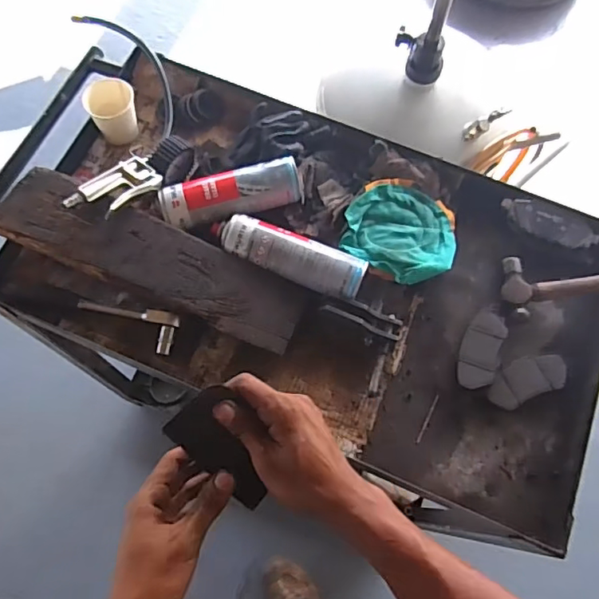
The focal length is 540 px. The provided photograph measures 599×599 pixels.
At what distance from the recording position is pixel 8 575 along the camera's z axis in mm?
1371

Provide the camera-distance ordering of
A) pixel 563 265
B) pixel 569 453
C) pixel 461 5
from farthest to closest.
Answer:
pixel 461 5, pixel 563 265, pixel 569 453

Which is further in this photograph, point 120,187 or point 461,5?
point 461,5

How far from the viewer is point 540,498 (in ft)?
2.25

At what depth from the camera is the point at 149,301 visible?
741 mm

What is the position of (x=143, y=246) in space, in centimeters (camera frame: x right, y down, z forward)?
(-20.8, -7.1, 72.3)

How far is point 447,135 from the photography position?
993 mm

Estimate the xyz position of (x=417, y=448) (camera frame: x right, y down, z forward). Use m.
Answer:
(0.152, 0.192, 0.705)

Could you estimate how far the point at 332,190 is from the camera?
2.671 feet

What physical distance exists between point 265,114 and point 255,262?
25.9 centimetres

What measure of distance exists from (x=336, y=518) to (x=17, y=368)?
1261 millimetres

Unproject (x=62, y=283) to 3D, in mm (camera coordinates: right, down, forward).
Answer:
(-325, -22, 742)

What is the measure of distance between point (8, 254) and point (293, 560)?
39.44 inches

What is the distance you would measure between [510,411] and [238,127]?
585 millimetres

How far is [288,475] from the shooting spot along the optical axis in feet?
1.47

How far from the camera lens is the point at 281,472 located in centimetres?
44.9

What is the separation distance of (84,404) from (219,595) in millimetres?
593

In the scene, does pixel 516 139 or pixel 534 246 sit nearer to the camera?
pixel 534 246

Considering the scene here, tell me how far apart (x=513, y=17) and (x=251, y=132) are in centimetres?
167.5

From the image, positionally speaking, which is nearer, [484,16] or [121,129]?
[121,129]

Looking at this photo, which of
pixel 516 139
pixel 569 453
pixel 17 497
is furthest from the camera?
pixel 17 497

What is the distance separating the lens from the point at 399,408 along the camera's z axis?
0.72 metres

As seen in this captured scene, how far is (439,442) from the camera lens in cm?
70.8
